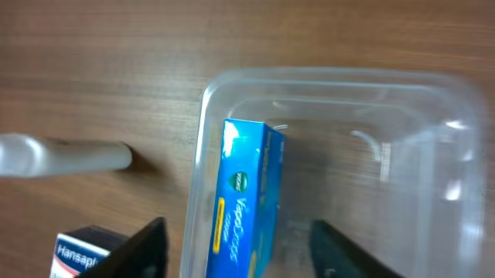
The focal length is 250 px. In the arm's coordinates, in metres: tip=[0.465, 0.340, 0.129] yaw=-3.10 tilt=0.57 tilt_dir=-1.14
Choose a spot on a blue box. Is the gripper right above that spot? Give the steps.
Blue box: at (248, 184)
Where the gripper would land: (278, 194)
Gap right in the image ≈ -0.010 m
Gap up in the image ≈ 0.013 m
Image right, in the arm's axes = (cos(yaw), sin(yaw)) = (cos(-3.10), sin(-3.10)) = (-0.999, -0.042)
Image up, in the arm's axes = (-sin(yaw), cos(yaw)) = (0.042, -0.999)
Move = gap right × image right + gap up × image up = -0.010 × (-0.999, -0.042) + 0.013 × (0.042, -0.999) = (0.011, -0.013) m
Goal = tip + move = (0.465, 0.340) + (0.011, -0.013) = (0.476, 0.327) m
Distance to move = √(0.011² + (-0.013)²) = 0.017 m
Lined up (within 0.02 m)? 0.017 < 0.02, so yes
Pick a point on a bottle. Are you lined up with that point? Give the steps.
Bottle: at (35, 157)
Where the gripper would land: (278, 194)
Gap right in the image ≈ -0.164 m
Gap up in the image ≈ 0.029 m
Image right, in the arm's axes = (cos(yaw), sin(yaw)) = (cos(-3.10), sin(-3.10)) = (-0.999, -0.042)
Image up, in the arm's axes = (-sin(yaw), cos(yaw)) = (0.042, -0.999)
Move = gap right × image right + gap up × image up = -0.164 × (-0.999, -0.042) + 0.029 × (0.042, -0.999) = (0.165, -0.022) m
Goal = tip + move = (0.465, 0.340) + (0.165, -0.022) = (0.630, 0.318) m
Distance to move = √(0.165² + (-0.022)²) = 0.166 m
Lined up (within 0.02 m)? 0.166 ≥ 0.02, so no
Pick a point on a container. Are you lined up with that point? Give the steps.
Container: at (384, 171)
Where the gripper would land: (278, 194)
Gap right in the image ≈ 0.084 m
Gap up in the image ≈ 0.020 m
Image right, in the arm's axes = (cos(yaw), sin(yaw)) = (cos(-3.10), sin(-3.10)) = (-0.999, -0.042)
Image up, in the arm's axes = (-sin(yaw), cos(yaw)) = (0.042, -0.999)
Move = gap right × image right + gap up × image up = 0.084 × (-0.999, -0.042) + 0.020 × (0.042, -0.999) = (-0.083, -0.024) m
Goal = tip + move = (0.465, 0.340) + (-0.083, -0.024) = (0.382, 0.316) m
Distance to move = √((-0.083)² + (-0.024)²) = 0.086 m
Lined up (within 0.02 m)? 0.086 ≥ 0.02, so no
